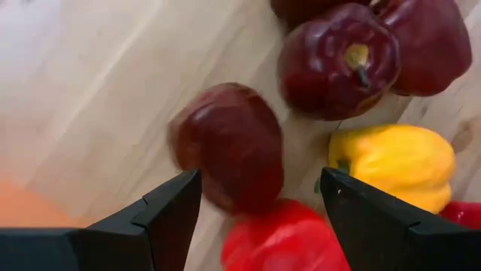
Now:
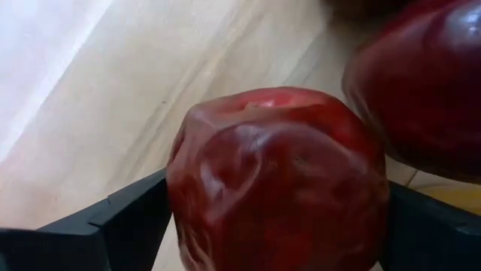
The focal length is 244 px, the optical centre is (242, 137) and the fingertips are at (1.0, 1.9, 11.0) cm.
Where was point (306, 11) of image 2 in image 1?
[270, 23]
